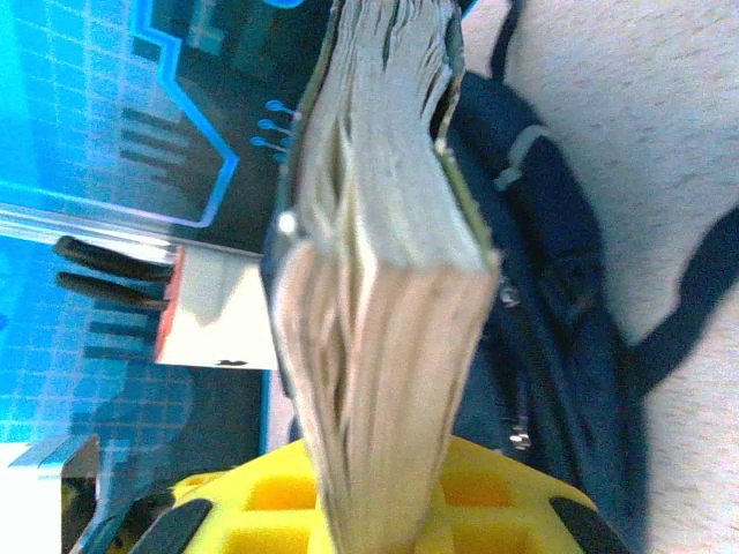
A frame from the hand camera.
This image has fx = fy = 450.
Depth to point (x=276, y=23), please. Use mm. Roughly 483 mm.
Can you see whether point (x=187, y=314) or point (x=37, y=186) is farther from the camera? Point (x=37, y=186), it's more distant.
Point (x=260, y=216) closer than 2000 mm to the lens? Yes.
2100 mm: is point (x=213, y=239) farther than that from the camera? No.
